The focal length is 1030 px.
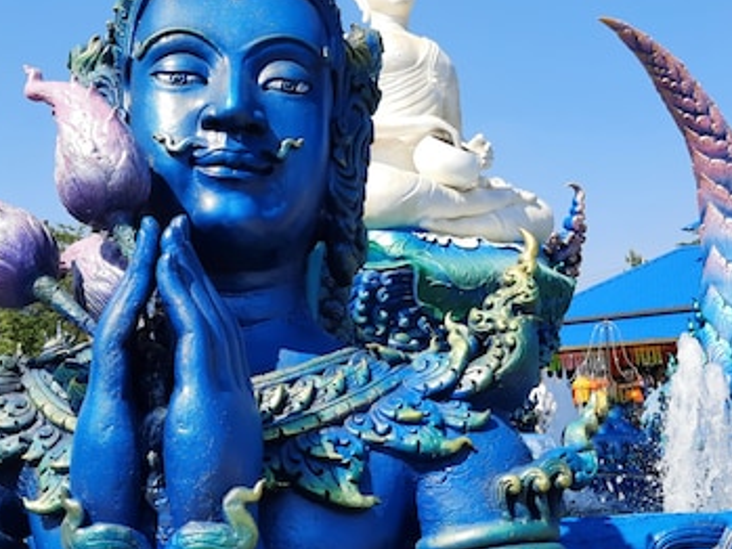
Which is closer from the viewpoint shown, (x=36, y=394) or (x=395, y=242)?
(x=36, y=394)

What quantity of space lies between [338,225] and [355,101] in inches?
9.4

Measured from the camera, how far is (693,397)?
5.44m

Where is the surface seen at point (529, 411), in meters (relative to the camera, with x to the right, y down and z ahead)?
(0.79, 0.67, 5.06)

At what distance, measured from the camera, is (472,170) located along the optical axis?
6.32m

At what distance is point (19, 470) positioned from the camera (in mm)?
1630

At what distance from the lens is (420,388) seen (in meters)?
1.67

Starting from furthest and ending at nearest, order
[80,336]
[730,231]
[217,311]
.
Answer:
[730,231] → [80,336] → [217,311]

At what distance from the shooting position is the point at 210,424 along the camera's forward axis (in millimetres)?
1362

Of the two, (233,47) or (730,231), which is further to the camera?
(730,231)

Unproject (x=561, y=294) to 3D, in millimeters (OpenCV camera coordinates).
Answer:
(1058, 109, 5719)

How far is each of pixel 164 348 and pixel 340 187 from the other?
1.85 ft

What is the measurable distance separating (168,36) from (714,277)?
438 cm

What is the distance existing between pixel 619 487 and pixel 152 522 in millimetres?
4711

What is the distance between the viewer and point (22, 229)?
1.53 m

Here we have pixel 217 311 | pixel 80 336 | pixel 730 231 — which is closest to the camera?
pixel 217 311

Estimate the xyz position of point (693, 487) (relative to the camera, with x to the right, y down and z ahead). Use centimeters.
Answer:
(167, 109, 541)

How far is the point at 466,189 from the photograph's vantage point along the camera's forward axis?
6.30 m

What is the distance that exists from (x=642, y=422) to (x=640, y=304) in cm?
1394

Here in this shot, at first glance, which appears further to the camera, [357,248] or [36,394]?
[357,248]

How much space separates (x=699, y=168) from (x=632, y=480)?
5.70 feet

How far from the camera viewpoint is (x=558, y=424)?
29.3 feet

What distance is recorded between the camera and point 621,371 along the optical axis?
1898 cm
